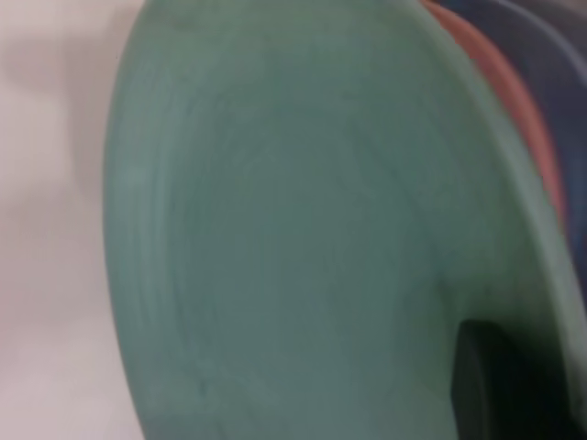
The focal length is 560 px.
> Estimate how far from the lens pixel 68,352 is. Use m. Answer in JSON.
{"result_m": 0.349}
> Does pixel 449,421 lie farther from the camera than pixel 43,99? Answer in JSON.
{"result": false}
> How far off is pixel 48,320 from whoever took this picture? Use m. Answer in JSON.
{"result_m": 0.338}
